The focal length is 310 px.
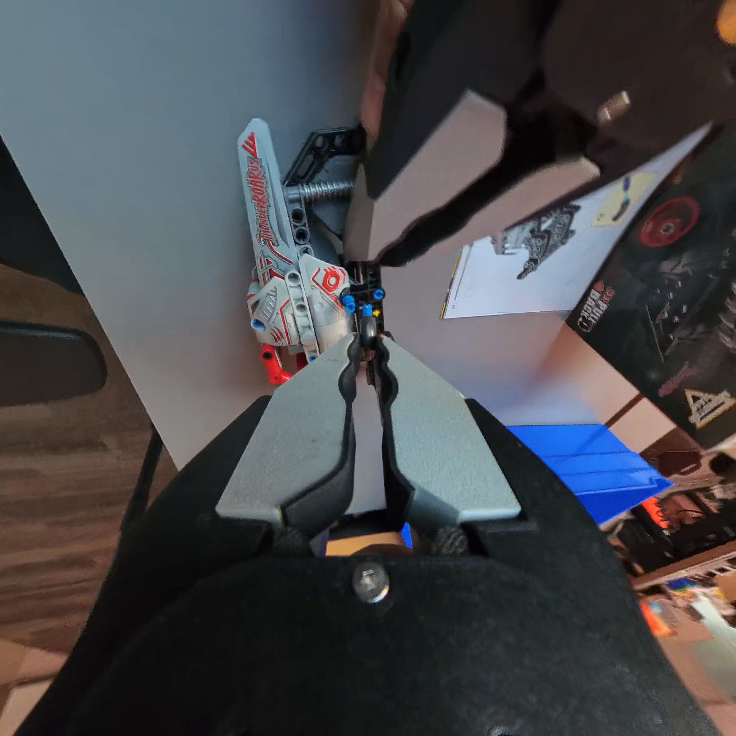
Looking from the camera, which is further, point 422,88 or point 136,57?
point 136,57

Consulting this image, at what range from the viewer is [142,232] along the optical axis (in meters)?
0.175

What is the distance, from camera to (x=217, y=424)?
0.300 m

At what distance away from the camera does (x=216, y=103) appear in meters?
0.144

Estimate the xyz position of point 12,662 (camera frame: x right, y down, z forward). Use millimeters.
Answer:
(-3497, 2899, 3067)

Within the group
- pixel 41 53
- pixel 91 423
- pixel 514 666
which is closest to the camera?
pixel 514 666

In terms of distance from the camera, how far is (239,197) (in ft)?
0.566

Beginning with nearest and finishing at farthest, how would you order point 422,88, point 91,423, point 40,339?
1. point 422,88
2. point 40,339
3. point 91,423

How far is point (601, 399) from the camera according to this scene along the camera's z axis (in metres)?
0.413

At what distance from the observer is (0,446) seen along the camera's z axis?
45.87 inches

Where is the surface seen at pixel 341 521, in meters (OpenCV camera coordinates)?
(-0.045, 0.265, 0.536)

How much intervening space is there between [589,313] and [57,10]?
354 mm

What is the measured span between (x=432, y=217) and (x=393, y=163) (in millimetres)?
54

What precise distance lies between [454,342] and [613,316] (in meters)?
0.123

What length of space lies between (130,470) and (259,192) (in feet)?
5.675

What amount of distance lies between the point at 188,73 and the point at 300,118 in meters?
0.049

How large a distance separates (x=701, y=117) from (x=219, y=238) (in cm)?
20.4

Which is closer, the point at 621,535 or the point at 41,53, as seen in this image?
the point at 41,53

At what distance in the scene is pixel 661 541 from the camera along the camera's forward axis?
5.073 ft

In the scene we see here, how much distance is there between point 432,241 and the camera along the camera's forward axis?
13.8 centimetres

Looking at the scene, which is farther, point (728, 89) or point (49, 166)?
point (49, 166)

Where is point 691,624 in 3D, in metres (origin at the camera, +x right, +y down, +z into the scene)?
(4.461, 3.541, 4.284)

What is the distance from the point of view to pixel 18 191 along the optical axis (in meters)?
0.213
